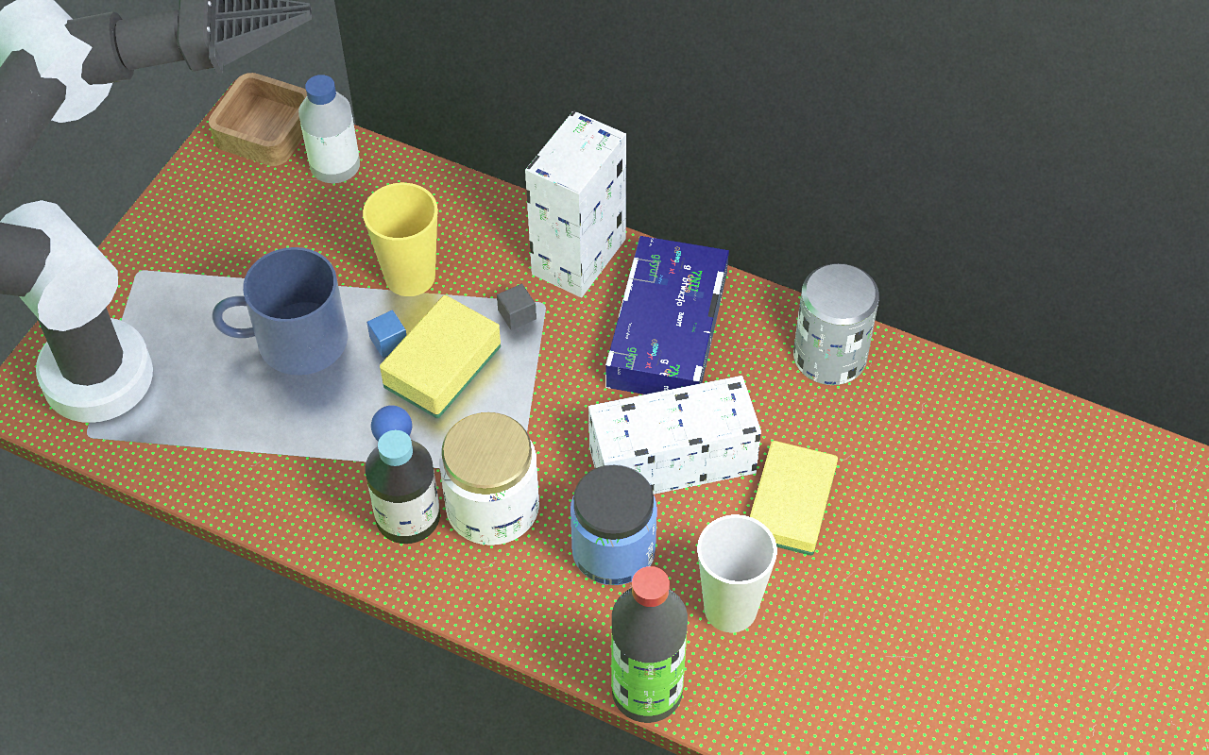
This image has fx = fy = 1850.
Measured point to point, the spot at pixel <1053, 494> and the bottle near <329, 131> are 0.82 meters apart.
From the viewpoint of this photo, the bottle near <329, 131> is 1.92 meters away.
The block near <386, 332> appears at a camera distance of 1.84 meters.
